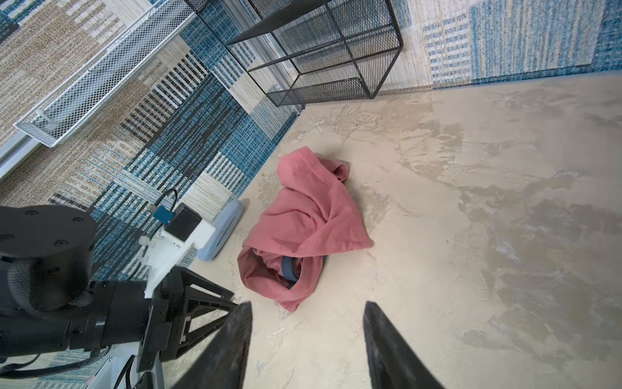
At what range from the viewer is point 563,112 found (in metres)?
0.27

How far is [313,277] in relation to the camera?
1.060 ft

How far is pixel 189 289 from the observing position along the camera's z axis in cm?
24.6

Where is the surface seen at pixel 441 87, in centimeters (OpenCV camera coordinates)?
(26.3, -19.2, 42.9)

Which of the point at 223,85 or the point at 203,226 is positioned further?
the point at 223,85

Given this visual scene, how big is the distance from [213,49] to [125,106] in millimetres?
257

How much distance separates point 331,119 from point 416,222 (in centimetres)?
36.4

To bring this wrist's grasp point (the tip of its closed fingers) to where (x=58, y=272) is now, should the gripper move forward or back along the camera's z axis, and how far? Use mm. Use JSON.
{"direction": "forward", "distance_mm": 70}

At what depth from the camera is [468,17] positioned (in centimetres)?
32.8

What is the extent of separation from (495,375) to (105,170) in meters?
0.74

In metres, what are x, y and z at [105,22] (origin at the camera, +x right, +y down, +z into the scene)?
(-0.423, -0.332, 0.458)

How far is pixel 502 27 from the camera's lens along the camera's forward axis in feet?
1.03

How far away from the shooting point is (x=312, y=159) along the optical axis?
37.3 centimetres

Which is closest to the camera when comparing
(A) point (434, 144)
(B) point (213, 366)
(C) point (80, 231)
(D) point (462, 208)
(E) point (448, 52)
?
(B) point (213, 366)

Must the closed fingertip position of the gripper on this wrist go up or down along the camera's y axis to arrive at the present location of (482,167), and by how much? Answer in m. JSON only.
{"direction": "up", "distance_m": 0.080}

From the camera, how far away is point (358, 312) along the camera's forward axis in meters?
0.28

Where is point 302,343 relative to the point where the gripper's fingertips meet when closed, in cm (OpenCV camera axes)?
(-0.6, 14.5, 20.7)

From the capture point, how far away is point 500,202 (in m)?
0.25

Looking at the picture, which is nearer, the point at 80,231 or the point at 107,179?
the point at 80,231

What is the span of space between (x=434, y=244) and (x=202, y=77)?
64.3 centimetres

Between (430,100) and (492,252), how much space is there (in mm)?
281

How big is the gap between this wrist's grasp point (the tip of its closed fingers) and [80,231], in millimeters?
207

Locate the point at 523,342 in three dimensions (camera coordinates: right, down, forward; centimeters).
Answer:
(18.7, 12.3, 18.9)

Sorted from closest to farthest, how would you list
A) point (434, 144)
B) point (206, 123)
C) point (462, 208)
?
1. point (462, 208)
2. point (434, 144)
3. point (206, 123)

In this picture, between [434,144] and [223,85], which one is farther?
[223,85]

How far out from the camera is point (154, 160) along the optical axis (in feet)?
1.84

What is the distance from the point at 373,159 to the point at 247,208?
13.55 inches
